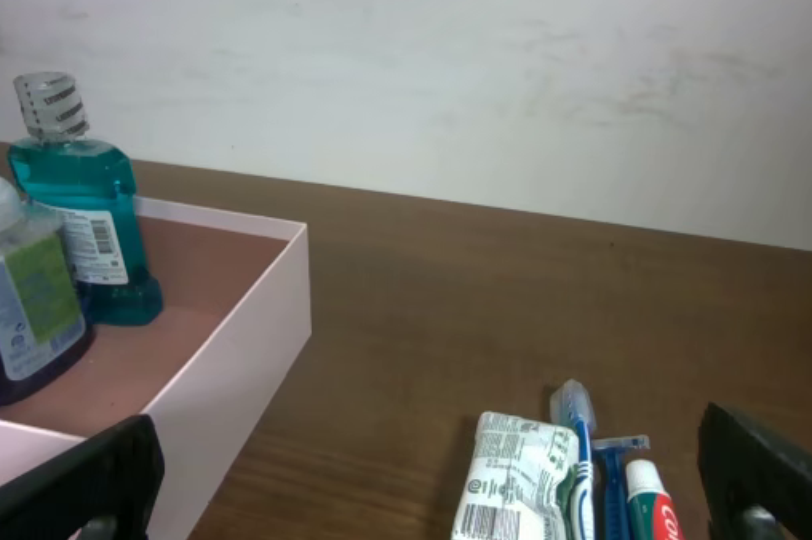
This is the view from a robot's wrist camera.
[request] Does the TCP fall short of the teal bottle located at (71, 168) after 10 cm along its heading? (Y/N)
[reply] Y.
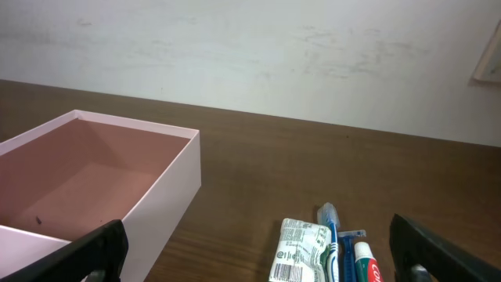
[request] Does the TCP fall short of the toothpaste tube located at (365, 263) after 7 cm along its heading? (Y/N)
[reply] Y.
